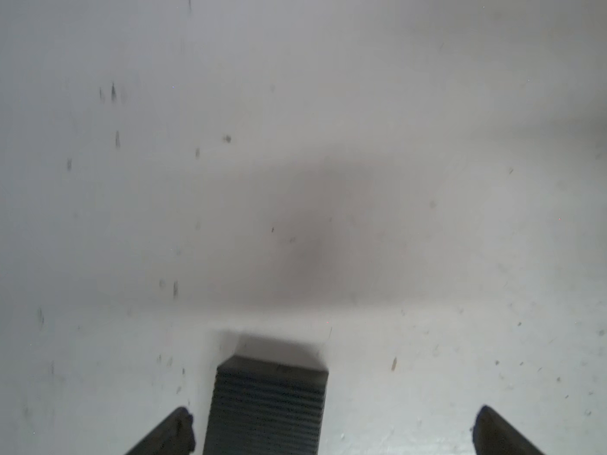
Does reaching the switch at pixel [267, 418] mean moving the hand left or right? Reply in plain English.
The answer is left.

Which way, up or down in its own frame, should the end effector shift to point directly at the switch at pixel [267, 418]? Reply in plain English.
Move down.

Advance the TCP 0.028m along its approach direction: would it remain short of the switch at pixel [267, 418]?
yes

